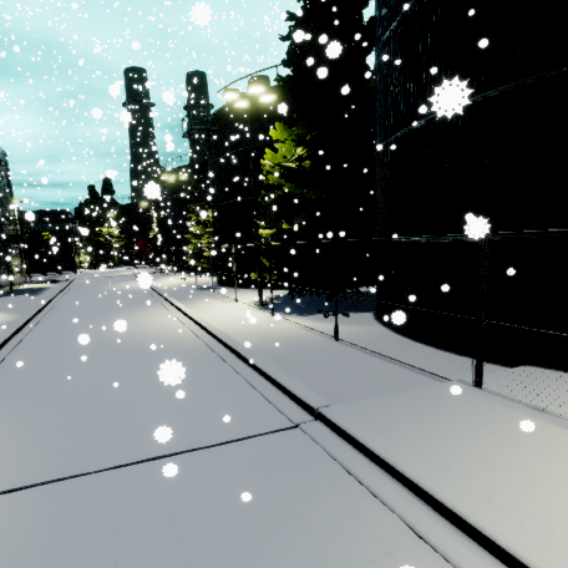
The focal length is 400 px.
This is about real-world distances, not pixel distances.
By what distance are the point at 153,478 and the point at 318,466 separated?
243 cm

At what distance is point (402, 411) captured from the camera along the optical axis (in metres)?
6.99

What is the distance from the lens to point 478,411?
273 inches

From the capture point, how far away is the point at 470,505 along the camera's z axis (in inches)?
175

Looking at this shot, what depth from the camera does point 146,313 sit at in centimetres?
2031

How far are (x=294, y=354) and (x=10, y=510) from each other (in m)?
8.00

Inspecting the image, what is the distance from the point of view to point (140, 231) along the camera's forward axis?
76894mm

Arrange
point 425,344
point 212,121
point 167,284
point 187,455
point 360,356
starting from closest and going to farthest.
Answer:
point 187,455 → point 360,356 → point 425,344 → point 212,121 → point 167,284

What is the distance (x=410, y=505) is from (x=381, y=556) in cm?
88

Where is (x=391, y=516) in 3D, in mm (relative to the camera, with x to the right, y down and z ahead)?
(1262, 2770, 4672)

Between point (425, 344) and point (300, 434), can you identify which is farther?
point (425, 344)

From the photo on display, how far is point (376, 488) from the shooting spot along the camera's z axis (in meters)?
5.09

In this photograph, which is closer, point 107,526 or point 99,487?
point 107,526

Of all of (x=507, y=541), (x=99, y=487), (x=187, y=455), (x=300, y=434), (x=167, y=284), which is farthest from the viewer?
(x=167, y=284)

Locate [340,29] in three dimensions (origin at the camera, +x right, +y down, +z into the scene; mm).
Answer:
(2285, -10825, 18589)

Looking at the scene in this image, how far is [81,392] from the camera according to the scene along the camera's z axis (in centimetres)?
898

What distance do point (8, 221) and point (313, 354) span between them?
4393 cm

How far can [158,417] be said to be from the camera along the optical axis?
7502 mm

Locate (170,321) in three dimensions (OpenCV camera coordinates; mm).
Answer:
(-5226, 1769, 17566)

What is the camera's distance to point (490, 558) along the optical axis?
3.96m

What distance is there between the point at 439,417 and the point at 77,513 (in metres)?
5.65

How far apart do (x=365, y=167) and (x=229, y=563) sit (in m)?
15.8

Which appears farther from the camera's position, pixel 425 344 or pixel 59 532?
pixel 425 344
